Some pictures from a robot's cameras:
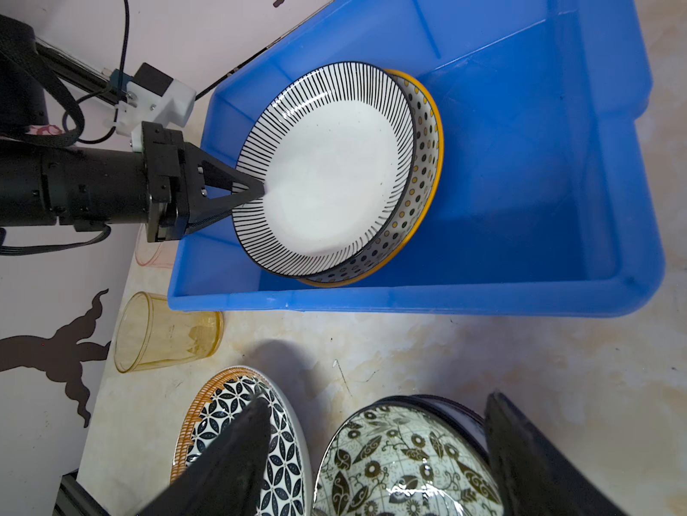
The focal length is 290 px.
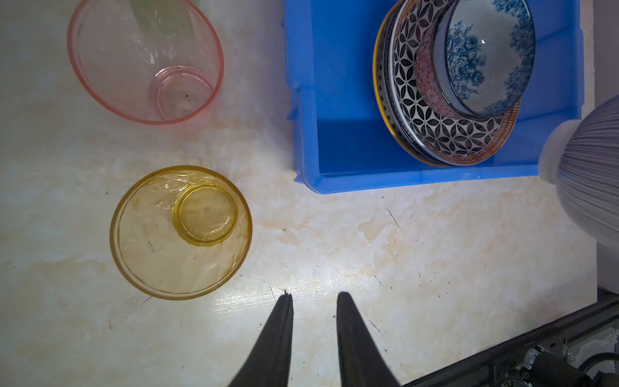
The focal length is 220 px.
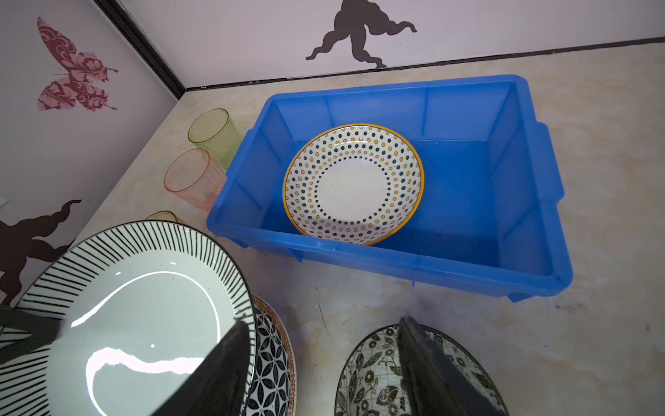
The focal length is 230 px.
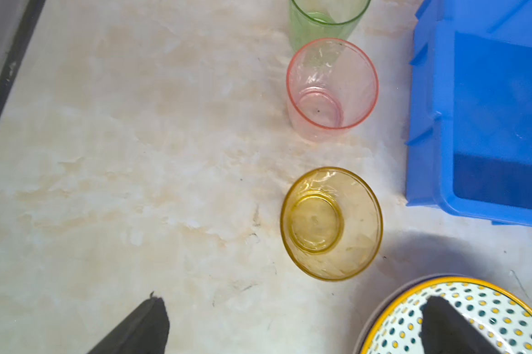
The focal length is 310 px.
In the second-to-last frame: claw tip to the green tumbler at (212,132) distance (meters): 0.432
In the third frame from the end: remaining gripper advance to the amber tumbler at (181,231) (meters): 0.116
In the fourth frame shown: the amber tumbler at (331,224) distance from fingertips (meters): 0.244
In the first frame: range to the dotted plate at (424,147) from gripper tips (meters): 0.195
